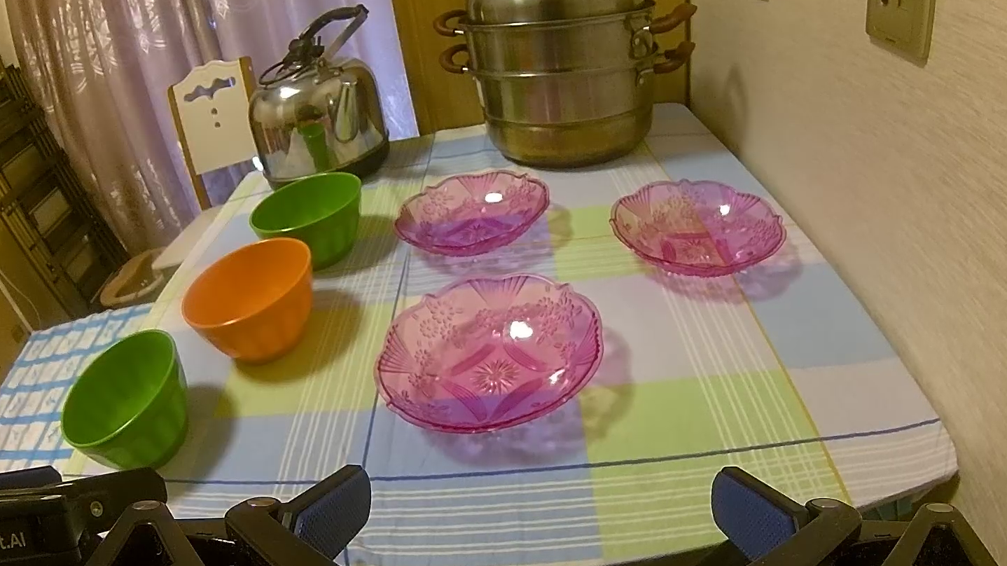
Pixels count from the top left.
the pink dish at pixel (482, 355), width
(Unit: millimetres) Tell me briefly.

The pink dish at pixel (482, 355): about 183 millimetres.

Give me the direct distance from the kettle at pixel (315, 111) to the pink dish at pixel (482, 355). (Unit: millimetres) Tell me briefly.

Just about 523 millimetres.

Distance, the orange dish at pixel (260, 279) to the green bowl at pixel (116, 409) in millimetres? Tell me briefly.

The distance is about 226 millimetres.

